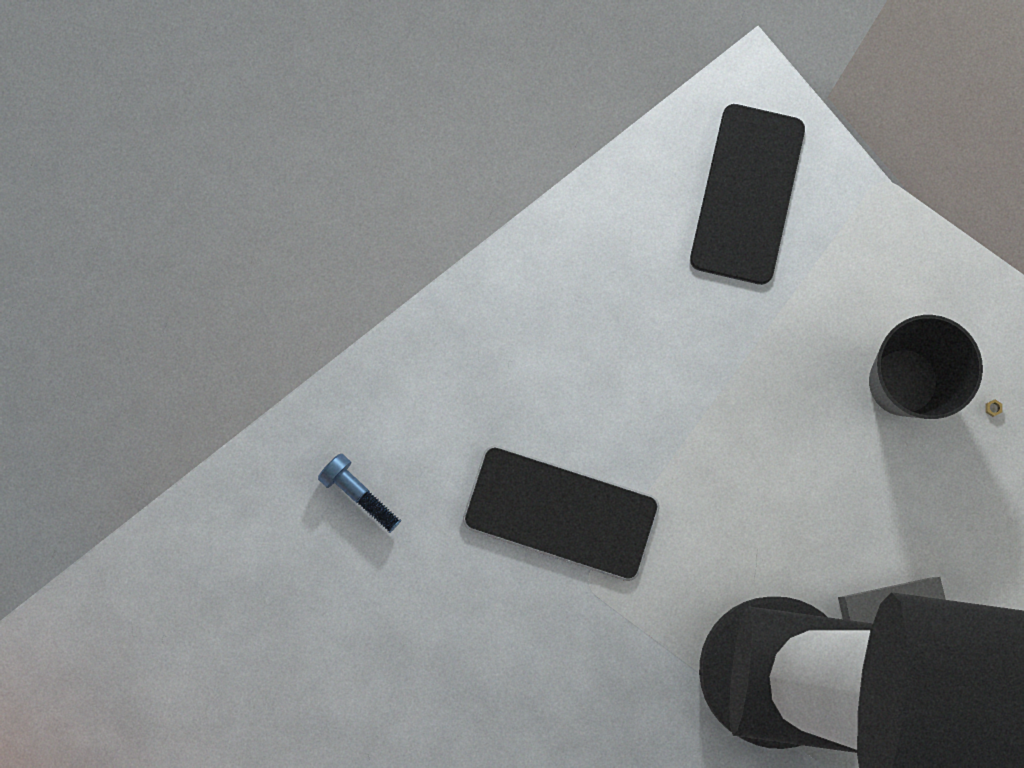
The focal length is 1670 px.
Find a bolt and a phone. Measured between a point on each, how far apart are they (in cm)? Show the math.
Bolt: at (356, 491), depth ≈ 141.1 cm
Phone: at (561, 513), depth ≈ 142.3 cm
Difference across the image ≈ 17.5 cm
Depth difference = 142.3 - 141.1 = 1.2 cm
Distance = sqrt(difference across the image^2 + depth difference^2) = sqrt(17.5^2 + 1.2^2) = 17.5 cm
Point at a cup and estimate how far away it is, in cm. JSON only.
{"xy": [926, 368], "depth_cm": 144.3}
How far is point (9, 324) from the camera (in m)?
2.283
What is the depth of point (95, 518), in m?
2.248
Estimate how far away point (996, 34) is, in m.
1.781
